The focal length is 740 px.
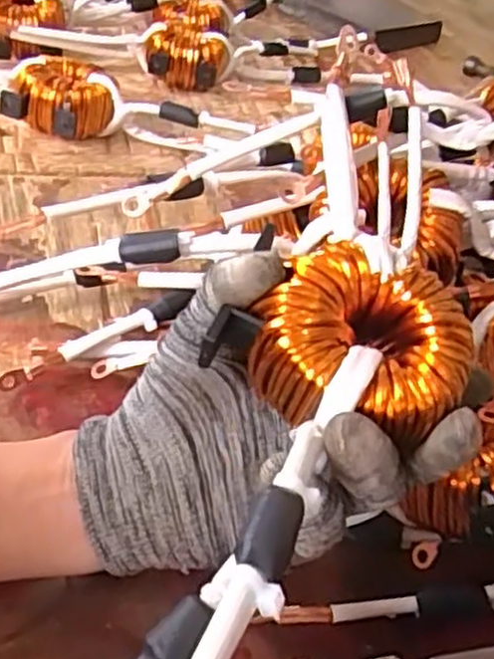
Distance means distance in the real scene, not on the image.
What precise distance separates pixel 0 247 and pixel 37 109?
0.491 feet

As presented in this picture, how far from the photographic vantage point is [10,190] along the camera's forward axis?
54.4 cm

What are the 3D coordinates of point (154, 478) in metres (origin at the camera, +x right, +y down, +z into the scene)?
(-0.034, 0.055, 0.282)

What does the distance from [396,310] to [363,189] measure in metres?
0.13

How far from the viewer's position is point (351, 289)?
0.28 metres

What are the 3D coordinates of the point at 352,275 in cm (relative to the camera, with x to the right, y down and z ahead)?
(4.1, -2.1, 28.6)

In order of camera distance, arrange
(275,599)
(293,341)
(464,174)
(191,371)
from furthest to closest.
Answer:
1. (464,174)
2. (191,371)
3. (293,341)
4. (275,599)

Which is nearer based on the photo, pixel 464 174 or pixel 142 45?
pixel 464 174

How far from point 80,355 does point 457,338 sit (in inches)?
8.89

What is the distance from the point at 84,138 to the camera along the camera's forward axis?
60.6cm

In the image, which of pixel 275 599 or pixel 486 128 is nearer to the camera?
pixel 275 599

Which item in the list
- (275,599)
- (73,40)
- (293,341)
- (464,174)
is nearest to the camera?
(275,599)

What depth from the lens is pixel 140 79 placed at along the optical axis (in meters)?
0.71

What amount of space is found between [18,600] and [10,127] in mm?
402

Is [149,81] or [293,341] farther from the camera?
[149,81]

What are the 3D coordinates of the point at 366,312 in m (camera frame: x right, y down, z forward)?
(0.047, -0.007, 0.290)

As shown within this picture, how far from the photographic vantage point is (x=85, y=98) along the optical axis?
1.924 ft

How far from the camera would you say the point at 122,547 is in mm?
283

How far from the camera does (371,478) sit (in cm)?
24.8

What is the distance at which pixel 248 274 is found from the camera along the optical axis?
0.27 meters

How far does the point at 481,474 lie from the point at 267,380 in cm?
12.5

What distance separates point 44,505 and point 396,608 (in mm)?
164

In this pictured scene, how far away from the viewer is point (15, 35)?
2.161 ft
